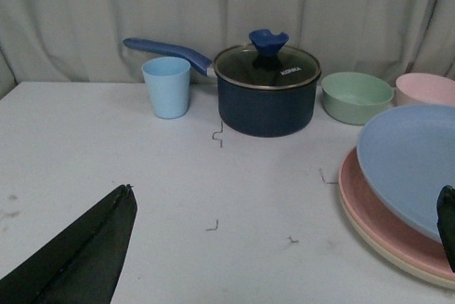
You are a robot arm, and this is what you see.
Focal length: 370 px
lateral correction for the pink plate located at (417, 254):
right
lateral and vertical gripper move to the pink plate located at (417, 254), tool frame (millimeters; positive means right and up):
(158, -229)
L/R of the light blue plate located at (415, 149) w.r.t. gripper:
right
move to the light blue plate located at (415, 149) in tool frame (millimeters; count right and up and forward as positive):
(214, -214, 313)
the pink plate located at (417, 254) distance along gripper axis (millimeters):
161
